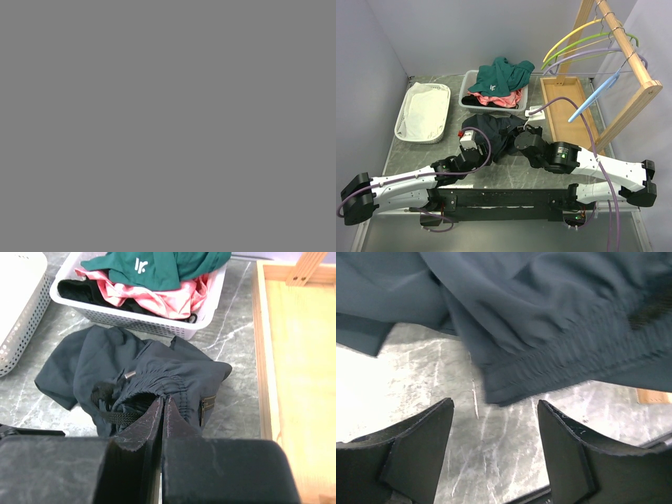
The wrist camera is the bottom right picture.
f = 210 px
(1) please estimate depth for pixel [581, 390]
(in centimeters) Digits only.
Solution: 31.8
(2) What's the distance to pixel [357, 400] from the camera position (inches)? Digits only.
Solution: 7.5
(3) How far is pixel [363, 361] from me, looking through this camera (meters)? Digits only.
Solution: 0.195
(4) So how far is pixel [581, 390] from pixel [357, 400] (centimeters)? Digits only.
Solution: 28.8
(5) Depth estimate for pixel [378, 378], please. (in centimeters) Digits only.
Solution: 19.9
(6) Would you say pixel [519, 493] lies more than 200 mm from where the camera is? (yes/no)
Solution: Yes
